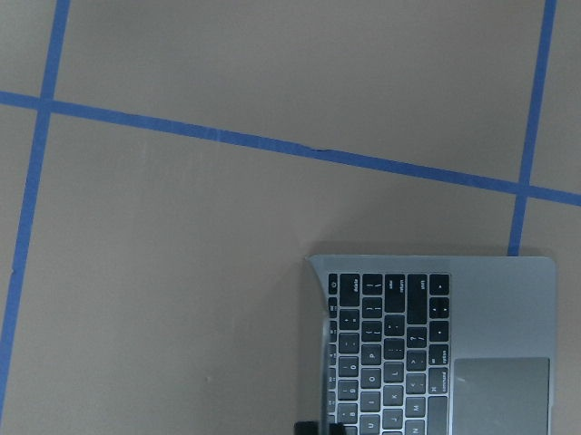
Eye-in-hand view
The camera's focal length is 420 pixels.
Q: What's the range from the camera to point (64, 420)?
A: About 12.9 in
Q: Distance between point (64, 420) and point (46, 278) please
A: About 4.4 in
Q: How far back from the lens is point (211, 329)?
A: About 13.3 in
Q: How far would I have to move to get from point (20, 175) to point (211, 329) in a straight line?
A: About 7.5 in
Q: Distance of point (422, 149) from the lens?
A: About 13.8 in
Q: how far away is point (20, 175) from the camera in this shot
A: About 12.8 in
Q: how far is it point (271, 78) to point (68, 119)
A: About 6.4 in
Q: What is the depth value of point (271, 78)?
A: About 13.4 in
